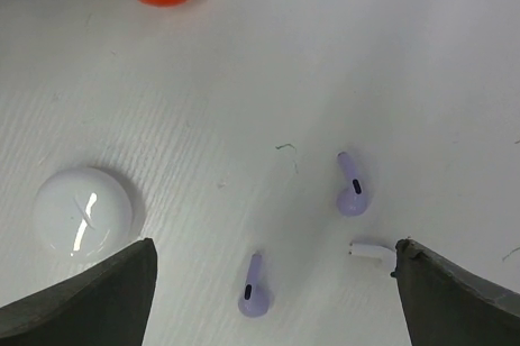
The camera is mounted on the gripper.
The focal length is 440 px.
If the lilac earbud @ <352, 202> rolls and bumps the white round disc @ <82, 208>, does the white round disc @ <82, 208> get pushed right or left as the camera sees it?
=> Left
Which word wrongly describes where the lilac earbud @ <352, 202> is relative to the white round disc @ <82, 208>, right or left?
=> Left
